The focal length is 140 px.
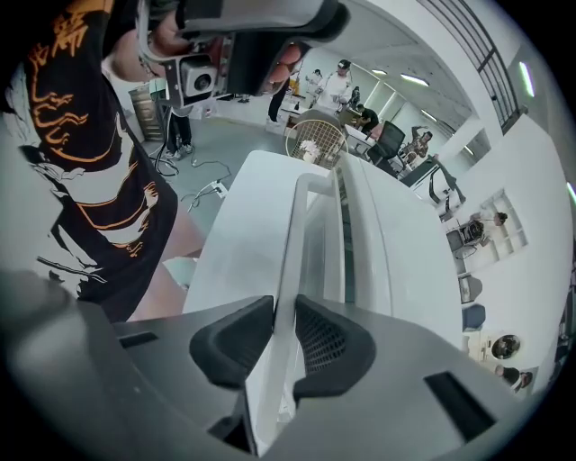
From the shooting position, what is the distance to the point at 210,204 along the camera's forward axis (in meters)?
1.151

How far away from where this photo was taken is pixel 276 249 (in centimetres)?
37.3

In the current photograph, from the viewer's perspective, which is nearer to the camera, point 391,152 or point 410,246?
point 410,246

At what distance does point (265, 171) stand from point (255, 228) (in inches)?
9.70

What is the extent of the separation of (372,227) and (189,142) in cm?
210.0

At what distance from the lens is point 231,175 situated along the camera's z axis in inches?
54.57

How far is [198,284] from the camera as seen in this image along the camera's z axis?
0.280 metres

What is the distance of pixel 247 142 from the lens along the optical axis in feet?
5.991

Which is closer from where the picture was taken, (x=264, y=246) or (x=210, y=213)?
(x=264, y=246)

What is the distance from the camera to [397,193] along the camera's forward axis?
6.56 inches

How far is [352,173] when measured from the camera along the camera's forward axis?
151mm

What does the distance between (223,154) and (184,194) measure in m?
0.768

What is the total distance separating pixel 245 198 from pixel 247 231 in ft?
0.387

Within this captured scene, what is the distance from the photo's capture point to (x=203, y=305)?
263 mm

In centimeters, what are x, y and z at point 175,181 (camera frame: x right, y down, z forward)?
(-117.5, -50.4, 117.2)

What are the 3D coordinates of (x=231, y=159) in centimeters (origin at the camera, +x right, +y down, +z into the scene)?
(-66.5, -85.6, 152.0)

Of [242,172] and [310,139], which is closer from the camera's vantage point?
[242,172]
